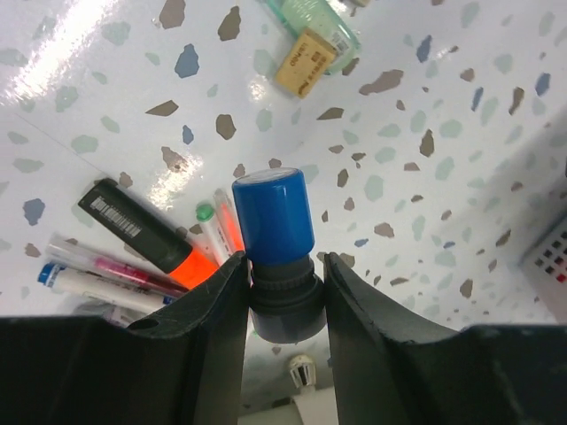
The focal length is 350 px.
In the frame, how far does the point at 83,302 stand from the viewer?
0.836ft

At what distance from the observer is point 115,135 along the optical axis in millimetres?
209

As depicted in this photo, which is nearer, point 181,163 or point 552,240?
point 181,163

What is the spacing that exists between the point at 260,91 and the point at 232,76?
1.9 cm

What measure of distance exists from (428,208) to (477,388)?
266 millimetres

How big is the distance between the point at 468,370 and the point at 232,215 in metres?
0.220

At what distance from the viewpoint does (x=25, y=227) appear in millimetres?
222

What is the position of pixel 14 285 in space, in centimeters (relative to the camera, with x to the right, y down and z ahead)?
(-19.1, 4.7, 23.8)

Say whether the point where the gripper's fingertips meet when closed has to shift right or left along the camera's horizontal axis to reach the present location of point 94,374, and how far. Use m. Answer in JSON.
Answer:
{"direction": "left", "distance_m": 0.020}

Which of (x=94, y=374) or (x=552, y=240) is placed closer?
(x=94, y=374)

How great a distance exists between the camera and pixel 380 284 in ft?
1.017

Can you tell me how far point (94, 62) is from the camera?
0.190 meters

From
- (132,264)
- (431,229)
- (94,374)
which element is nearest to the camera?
(94,374)

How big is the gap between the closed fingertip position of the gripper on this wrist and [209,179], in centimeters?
10.9

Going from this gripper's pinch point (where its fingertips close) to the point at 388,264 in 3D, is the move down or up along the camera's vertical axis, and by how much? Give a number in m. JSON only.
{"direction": "down", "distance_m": 0.022}

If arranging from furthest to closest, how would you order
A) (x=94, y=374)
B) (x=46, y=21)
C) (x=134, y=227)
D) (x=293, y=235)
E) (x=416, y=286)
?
(x=416, y=286) > (x=134, y=227) > (x=46, y=21) > (x=293, y=235) > (x=94, y=374)

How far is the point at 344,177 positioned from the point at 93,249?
7.20 inches

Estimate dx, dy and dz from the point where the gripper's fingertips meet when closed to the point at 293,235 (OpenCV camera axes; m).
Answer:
(0.003, -0.012, -0.023)

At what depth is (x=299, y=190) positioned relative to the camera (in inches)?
5.00

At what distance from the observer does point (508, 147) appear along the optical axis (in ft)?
0.895

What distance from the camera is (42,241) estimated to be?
0.749 feet

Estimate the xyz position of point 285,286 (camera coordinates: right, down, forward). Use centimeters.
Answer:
(-0.2, 2.5, 12.9)

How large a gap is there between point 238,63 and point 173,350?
7.49 inches

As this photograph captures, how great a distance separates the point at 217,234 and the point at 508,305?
1.037 feet

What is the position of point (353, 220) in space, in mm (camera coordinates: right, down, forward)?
(49, 2, 273)

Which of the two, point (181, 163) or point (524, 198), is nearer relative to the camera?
point (181, 163)

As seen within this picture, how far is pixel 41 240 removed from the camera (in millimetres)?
228
